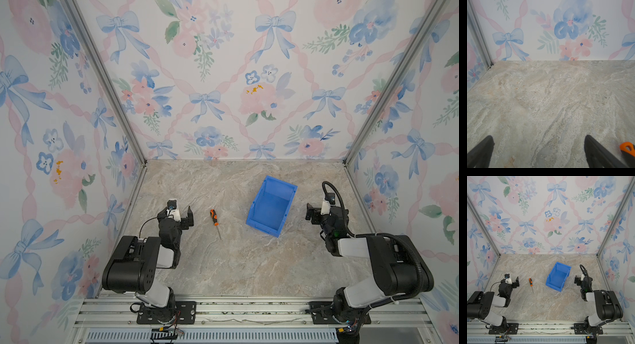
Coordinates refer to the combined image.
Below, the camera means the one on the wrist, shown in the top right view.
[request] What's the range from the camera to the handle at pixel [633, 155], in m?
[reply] ~0.158 m
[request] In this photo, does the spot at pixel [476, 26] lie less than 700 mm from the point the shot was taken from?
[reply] Yep
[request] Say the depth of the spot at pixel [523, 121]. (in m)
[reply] ~0.210 m
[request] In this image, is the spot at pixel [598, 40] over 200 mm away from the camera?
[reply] Yep
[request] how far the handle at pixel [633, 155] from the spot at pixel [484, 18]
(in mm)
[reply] ~581 mm
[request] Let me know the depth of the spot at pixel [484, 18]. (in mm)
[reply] ~368 mm
